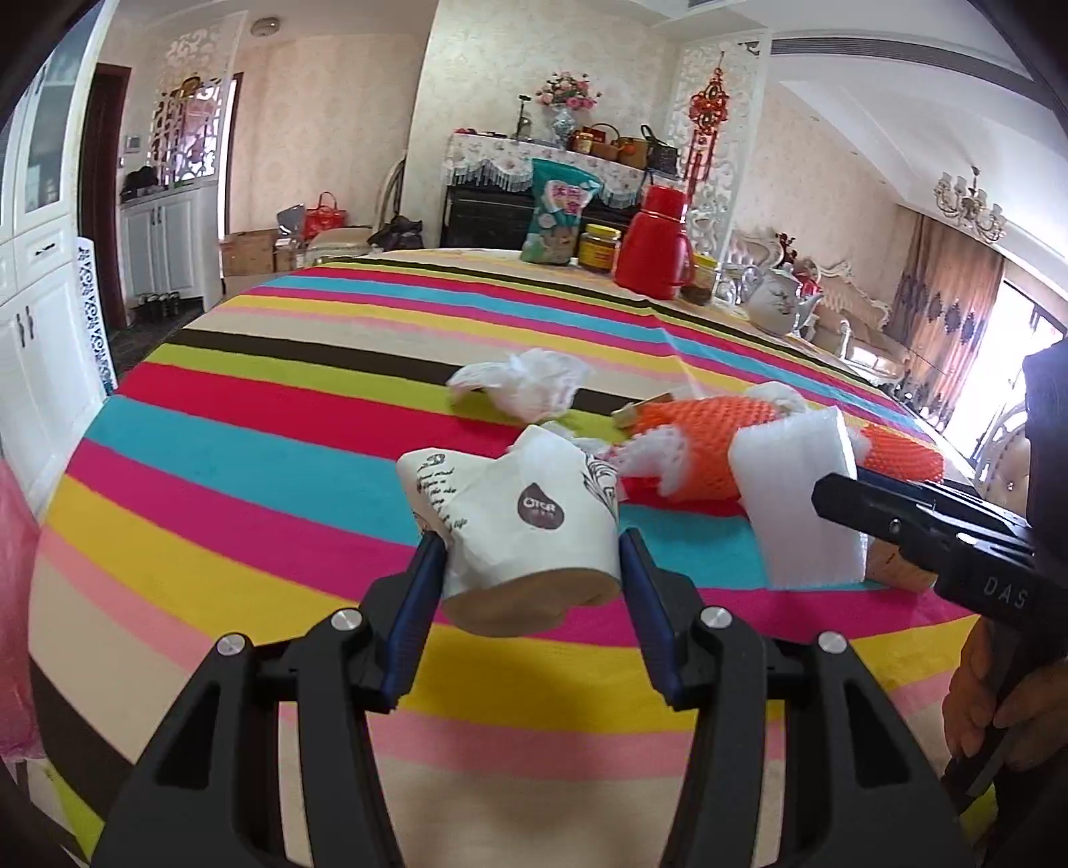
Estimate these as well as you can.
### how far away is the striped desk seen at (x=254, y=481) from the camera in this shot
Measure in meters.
0.214 m

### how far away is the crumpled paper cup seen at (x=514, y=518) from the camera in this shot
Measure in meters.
0.101 m

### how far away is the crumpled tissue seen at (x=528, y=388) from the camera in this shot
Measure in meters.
0.296 m

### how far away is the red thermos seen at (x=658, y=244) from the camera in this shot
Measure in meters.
0.726 m

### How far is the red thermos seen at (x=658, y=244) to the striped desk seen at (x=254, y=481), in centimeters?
78.1 cm

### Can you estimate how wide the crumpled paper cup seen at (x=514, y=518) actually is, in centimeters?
5.0 cm

